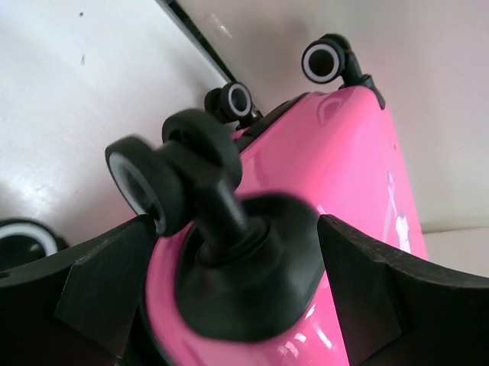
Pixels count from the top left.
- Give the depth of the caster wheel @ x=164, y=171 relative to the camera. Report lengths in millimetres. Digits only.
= 125
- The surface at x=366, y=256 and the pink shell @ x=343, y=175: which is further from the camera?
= pink shell @ x=343, y=175
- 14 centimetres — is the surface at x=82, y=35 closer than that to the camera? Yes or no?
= no
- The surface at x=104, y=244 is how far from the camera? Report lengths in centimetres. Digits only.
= 10.1
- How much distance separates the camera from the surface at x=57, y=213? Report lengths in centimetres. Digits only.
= 25.7
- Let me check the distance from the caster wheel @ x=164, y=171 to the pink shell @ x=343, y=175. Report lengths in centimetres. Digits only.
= 14.9
